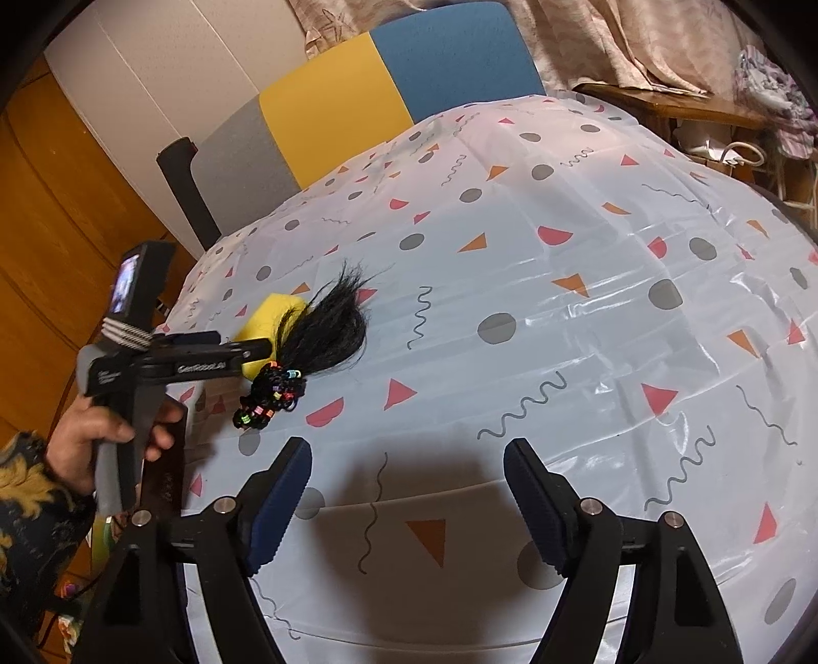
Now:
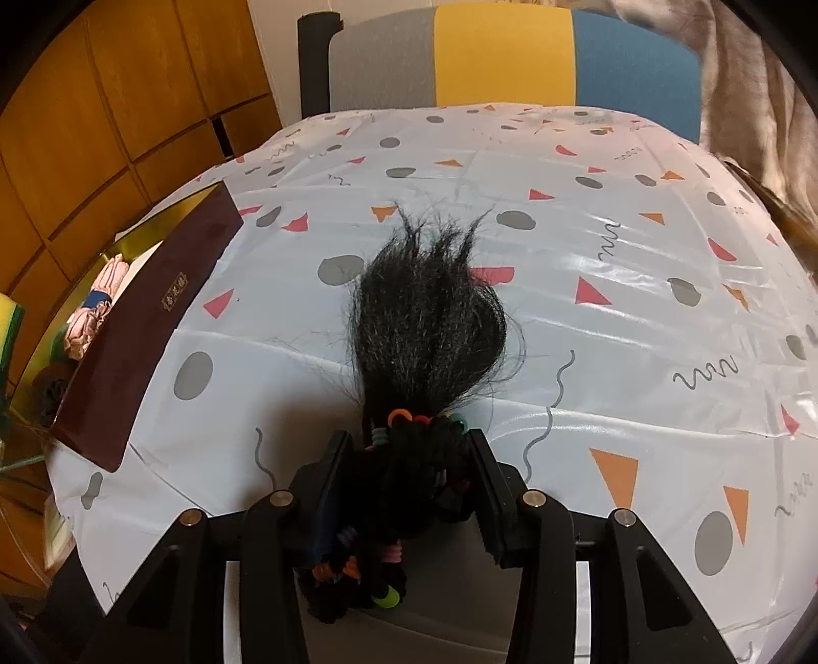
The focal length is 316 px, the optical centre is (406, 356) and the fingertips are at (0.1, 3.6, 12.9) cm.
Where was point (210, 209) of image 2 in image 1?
[160, 409]
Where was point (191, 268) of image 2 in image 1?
[170, 465]
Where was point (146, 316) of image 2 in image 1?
[158, 506]
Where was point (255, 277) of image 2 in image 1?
[209, 459]
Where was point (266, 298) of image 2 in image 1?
[219, 475]
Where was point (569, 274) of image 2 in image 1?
[383, 381]
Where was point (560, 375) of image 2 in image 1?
[379, 476]
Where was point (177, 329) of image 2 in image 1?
[181, 509]
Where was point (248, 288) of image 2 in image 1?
[208, 470]
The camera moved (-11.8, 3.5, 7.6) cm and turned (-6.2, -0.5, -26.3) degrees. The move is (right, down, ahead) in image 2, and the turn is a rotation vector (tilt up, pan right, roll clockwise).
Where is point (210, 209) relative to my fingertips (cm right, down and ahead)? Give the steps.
Match in image 1: (160, 409)
Lens distortion: too large to triangulate
Depth by eye ≈ 22.0 cm
Right of the camera ≈ -17.6 cm
Down from the camera ≈ -13.3 cm
Offset = (right, down, depth) - fingertips = (-17.6, -13.3, 22.0) - (0.1, 3.6, 12.9) = (-17.7, -16.9, 9.1) cm
Between the fingers? no
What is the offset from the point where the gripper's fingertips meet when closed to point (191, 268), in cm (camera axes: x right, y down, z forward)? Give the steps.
Match in image 1: (170, 465)
Lens distortion: too large to triangulate
Depth by eye ≈ 20.4 cm
Right of the camera ≈ -17.4 cm
Down from the camera ≈ -7.1 cm
Offset = (right, down, depth) - fingertips = (-17.4, -7.1, 20.4) - (0.1, 3.6, 12.9) = (-17.5, -10.7, 7.5) cm
Between the fingers? no
